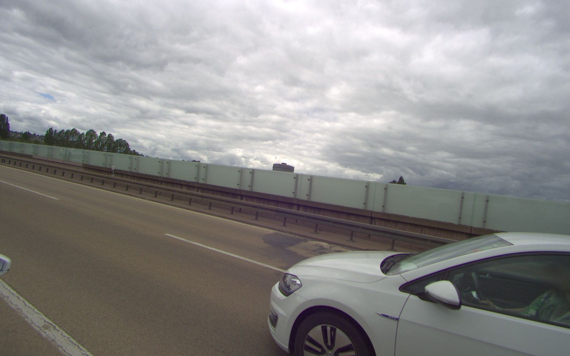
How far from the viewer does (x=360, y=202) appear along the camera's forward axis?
10.7m

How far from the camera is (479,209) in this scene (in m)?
8.79

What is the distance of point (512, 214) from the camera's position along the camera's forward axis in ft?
27.5

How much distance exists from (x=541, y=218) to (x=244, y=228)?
862 centimetres

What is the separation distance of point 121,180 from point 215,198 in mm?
7330

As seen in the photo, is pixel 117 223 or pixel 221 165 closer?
pixel 117 223

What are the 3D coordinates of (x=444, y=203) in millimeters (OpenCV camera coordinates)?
(5013, 532, 9303)

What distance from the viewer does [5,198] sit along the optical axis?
919cm

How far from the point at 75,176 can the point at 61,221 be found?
18201 millimetres

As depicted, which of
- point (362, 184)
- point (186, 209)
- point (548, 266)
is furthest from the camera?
point (186, 209)

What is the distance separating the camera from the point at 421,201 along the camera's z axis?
9.65 m

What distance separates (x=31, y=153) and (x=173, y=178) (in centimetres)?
1983

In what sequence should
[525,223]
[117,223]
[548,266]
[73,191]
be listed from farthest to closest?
[73,191]
[525,223]
[117,223]
[548,266]

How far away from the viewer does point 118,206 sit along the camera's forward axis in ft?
35.2

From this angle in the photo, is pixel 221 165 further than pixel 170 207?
Yes

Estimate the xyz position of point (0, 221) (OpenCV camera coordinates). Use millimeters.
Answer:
(-6025, 724, 6167)

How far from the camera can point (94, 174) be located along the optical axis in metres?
18.0

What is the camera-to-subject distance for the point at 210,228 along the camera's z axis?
8890mm

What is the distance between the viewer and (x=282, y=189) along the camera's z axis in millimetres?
12488

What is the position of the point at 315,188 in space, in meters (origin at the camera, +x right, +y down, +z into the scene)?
(1.14, 0.11, 11.63)

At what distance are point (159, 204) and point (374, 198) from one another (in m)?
9.26

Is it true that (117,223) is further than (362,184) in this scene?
No

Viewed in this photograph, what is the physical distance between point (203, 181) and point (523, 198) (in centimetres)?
1274
